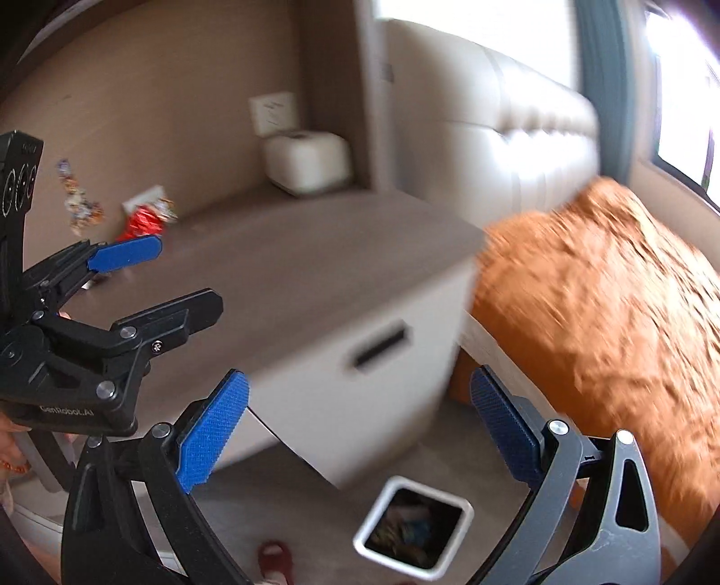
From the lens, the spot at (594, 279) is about 0.583 m away.
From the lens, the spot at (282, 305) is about 0.241 m away.
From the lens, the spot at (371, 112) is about 0.334 m away.
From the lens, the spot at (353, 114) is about 0.360 m away.
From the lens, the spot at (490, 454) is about 0.759 m away.
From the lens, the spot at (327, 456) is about 0.428 m away.
